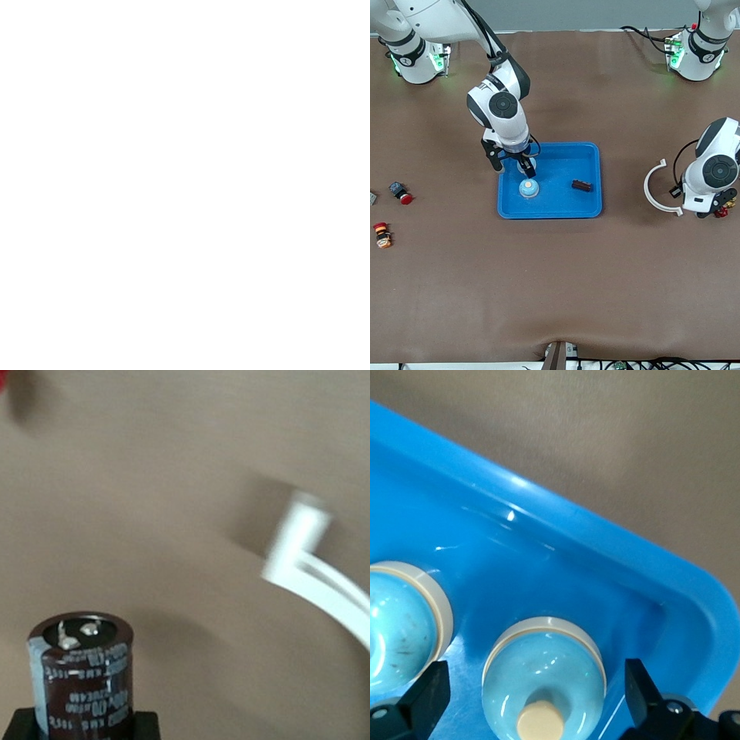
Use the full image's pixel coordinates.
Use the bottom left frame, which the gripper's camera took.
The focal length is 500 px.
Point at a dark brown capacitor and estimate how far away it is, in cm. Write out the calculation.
Position in the image: (81, 685)
Edge pixels: (35, 702), (133, 702)
Apparent size = 133 - 35 = 98 px
Real size: about 2.8 cm
Depth = focal length * real size / apparent size = 500 * 2.8 / 98 = 14.3 cm
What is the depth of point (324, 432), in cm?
15.6
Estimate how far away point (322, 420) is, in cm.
15.6
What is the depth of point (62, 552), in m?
0.20
